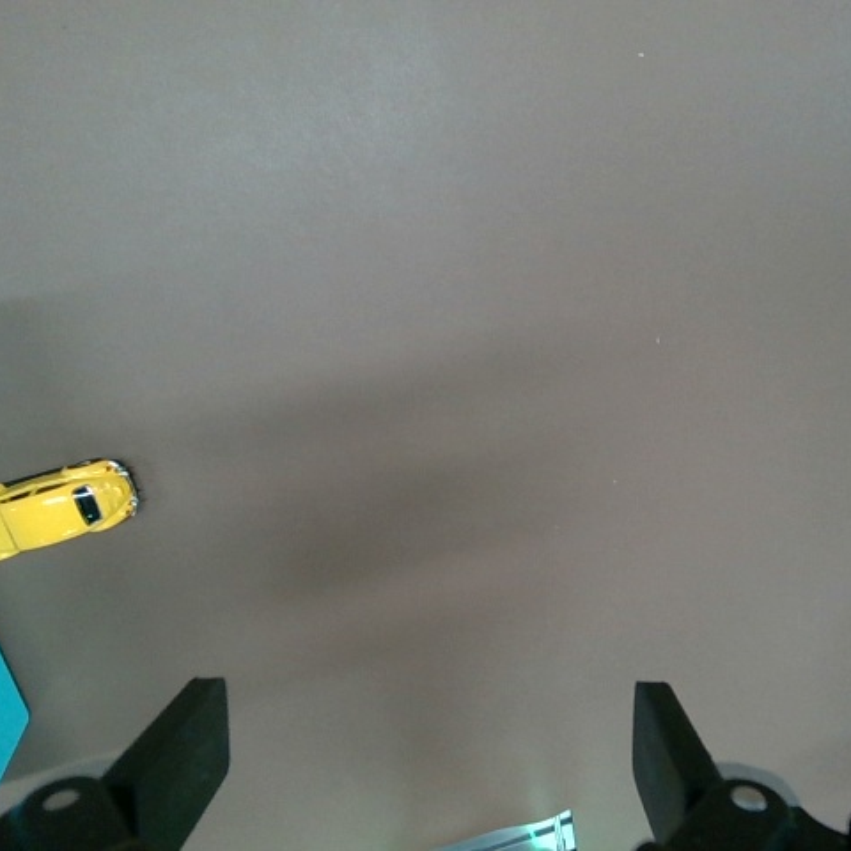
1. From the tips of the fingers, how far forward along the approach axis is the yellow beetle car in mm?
273 millimeters
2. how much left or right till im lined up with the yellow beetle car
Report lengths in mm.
268 millimeters left
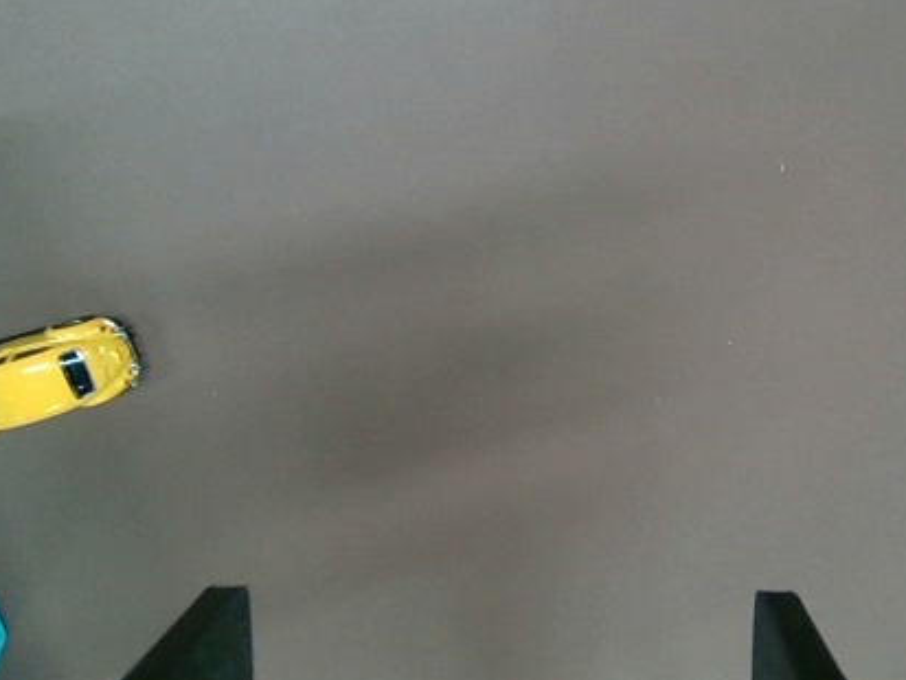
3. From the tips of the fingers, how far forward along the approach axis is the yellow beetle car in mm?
274 millimeters
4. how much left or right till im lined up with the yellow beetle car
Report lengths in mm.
261 millimeters left
